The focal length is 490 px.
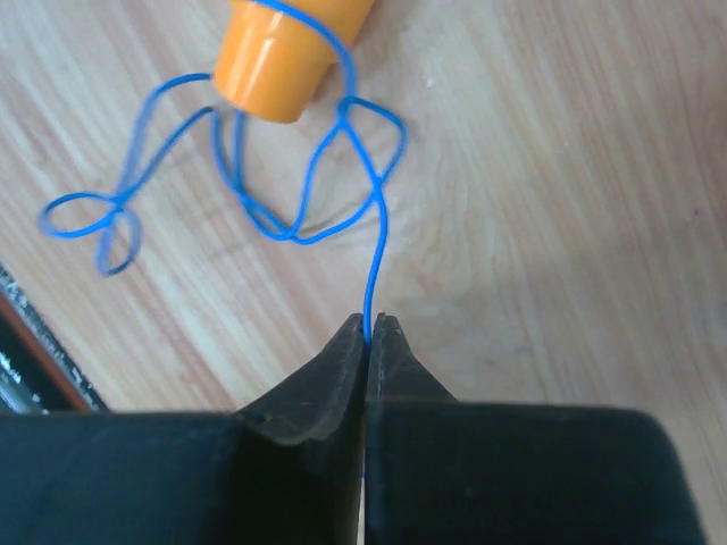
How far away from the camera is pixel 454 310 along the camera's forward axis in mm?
156

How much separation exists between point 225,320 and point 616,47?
0.15 meters

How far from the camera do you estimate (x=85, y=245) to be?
0.20 m

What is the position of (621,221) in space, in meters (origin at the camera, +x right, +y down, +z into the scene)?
(0.071, -0.014, 0.129)

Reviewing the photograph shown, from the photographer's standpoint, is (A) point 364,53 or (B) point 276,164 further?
(B) point 276,164

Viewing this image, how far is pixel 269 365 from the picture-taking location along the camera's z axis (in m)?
0.19

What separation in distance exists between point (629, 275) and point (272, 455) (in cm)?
12.4

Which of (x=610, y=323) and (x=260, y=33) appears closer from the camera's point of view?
(x=260, y=33)

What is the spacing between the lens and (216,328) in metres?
0.19

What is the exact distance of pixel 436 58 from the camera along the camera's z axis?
0.13 m

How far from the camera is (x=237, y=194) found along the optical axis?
0.16 meters

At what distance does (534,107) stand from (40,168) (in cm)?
17.7

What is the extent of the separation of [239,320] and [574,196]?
125 millimetres

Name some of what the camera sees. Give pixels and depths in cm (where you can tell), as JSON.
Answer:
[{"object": "orange cylinder", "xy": [278, 51], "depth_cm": 11.5}, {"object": "thin blue cable", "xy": [307, 193]}]

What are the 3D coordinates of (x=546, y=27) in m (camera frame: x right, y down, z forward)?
(0.045, -0.060, 0.117)

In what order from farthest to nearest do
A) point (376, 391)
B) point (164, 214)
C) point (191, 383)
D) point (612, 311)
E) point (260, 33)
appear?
point (191, 383) > point (164, 214) > point (612, 311) > point (260, 33) > point (376, 391)

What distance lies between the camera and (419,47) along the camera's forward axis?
0.13 meters

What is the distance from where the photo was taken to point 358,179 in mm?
148
